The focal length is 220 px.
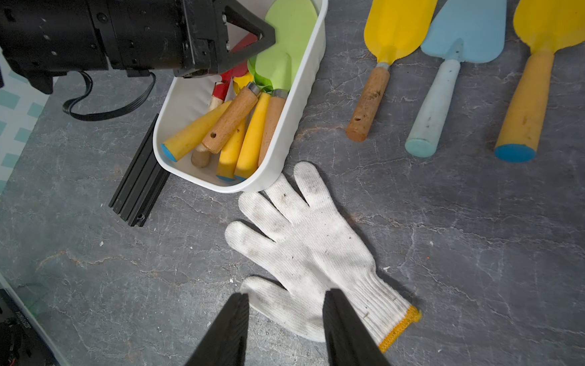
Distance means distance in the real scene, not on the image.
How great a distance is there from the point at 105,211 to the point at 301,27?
393 mm

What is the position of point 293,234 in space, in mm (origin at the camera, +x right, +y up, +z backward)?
(1, -54, -255)

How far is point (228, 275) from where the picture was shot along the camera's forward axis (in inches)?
10.77

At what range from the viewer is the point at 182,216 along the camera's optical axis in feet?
1.018

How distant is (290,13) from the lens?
0.261 meters

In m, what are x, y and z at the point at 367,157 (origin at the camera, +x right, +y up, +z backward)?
(0.084, 0.027, -0.255)

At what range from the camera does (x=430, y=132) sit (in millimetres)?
207

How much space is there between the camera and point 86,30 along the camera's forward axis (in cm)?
15.2

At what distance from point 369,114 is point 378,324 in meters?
0.191

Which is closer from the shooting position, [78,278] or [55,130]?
[78,278]

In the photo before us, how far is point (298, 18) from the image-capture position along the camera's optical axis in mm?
258

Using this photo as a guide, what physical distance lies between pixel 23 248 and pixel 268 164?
523 mm

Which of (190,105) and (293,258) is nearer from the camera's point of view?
(293,258)

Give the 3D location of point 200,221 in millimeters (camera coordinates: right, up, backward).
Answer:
(-125, -49, -300)

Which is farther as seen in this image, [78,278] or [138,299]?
[78,278]

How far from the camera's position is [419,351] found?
0.208m

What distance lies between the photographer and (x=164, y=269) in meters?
0.301

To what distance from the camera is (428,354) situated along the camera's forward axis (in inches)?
8.10

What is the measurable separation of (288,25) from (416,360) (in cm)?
34.7

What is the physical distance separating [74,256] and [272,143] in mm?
394

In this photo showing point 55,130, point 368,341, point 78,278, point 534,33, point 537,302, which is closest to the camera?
point 368,341

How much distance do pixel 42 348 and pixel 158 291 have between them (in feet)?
0.742

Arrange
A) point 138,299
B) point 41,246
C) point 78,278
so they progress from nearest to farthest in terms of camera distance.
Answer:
point 138,299 → point 78,278 → point 41,246
